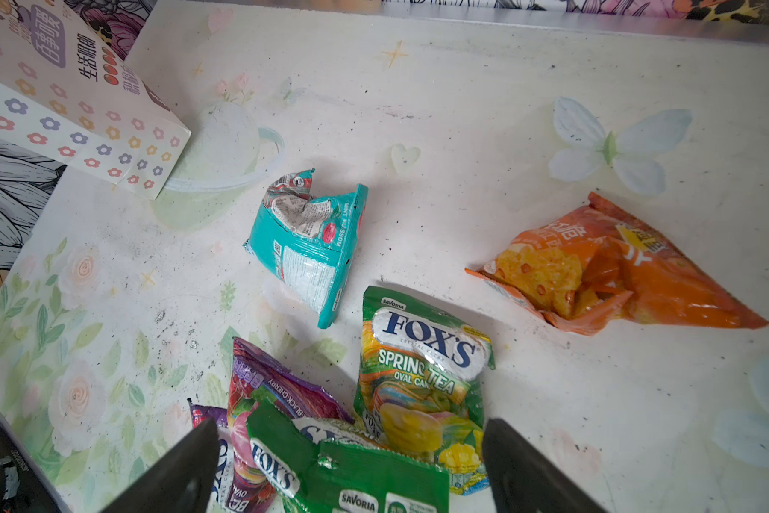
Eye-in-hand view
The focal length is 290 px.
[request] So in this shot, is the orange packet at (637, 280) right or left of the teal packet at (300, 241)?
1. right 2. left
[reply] 1.
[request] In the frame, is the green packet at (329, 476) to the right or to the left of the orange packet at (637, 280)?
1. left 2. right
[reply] 1.
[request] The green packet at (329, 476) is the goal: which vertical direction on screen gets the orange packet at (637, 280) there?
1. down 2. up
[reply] 1.
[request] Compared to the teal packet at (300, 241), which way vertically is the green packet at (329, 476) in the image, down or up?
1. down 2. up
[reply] 1.
